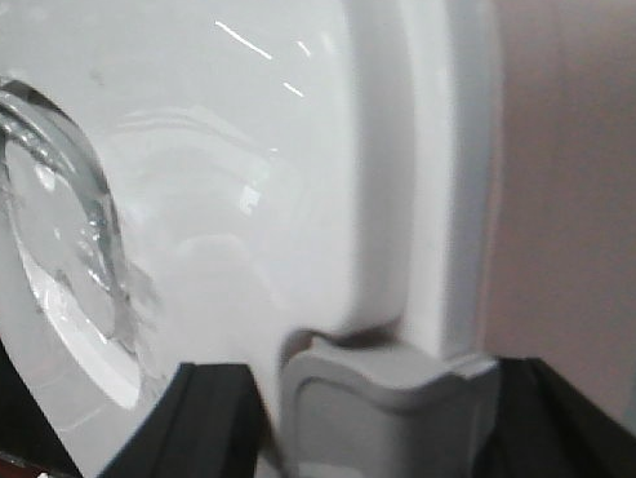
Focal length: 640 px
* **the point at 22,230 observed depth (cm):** 26.3
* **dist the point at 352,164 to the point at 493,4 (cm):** 2.9
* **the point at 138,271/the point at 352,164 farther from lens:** point at 138,271
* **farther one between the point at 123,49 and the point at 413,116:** point at 123,49
